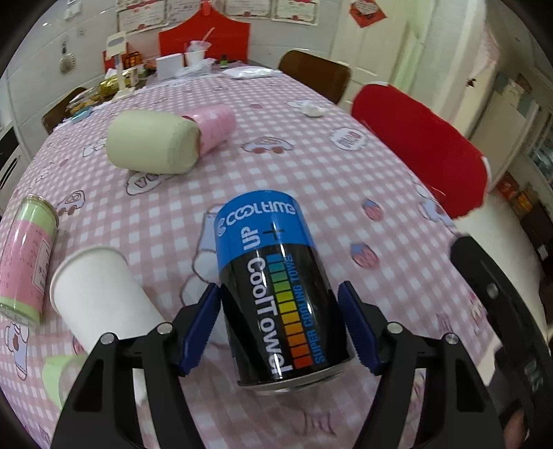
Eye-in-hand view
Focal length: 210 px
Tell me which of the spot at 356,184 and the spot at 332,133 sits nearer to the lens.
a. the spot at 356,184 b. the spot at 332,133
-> a.
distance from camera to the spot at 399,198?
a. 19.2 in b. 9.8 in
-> b.
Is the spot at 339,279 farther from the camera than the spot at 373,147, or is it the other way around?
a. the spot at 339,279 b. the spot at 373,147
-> b.
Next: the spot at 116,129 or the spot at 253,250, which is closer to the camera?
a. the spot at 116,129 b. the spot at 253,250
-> b.
